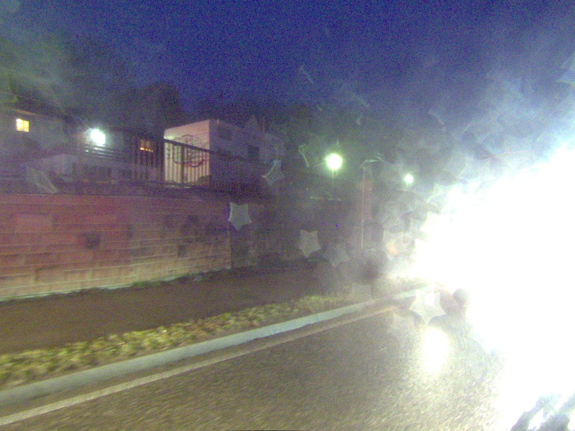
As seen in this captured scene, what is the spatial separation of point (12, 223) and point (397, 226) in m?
24.4

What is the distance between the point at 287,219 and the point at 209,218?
12.9 feet

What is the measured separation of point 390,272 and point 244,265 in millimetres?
3662

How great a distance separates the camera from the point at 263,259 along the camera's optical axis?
10.3 metres

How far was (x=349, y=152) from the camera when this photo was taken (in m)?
65.8

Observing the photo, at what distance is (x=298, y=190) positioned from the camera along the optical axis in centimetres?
1318

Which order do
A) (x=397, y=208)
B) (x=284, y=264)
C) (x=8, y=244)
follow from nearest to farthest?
(x=8, y=244) → (x=284, y=264) → (x=397, y=208)

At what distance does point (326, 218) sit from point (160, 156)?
868 centimetres

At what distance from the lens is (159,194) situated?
22.6 feet

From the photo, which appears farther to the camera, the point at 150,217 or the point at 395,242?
the point at 395,242

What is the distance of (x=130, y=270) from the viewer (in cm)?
629

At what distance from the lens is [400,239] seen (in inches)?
953

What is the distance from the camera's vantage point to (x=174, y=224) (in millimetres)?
7275

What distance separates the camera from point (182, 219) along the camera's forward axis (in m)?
7.49

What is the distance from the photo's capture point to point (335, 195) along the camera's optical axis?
54.3 ft

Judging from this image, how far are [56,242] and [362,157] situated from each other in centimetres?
6192

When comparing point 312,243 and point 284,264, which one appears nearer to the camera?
point 284,264

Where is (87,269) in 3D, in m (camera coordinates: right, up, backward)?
(-3.36, -0.87, -5.83)

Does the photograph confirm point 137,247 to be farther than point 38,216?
Yes

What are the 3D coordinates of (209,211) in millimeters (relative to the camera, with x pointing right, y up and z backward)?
(-1849, 83, -8383)

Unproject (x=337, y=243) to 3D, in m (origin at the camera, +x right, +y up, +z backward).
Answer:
(2.16, -1.17, -15.61)

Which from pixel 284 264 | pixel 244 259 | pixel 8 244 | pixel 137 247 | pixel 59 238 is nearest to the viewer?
pixel 8 244

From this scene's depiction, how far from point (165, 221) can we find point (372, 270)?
493 centimetres
